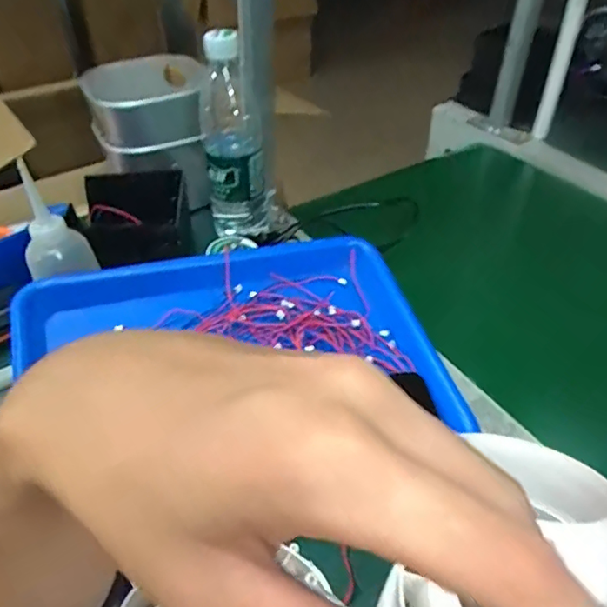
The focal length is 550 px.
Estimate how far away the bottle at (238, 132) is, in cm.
61.1
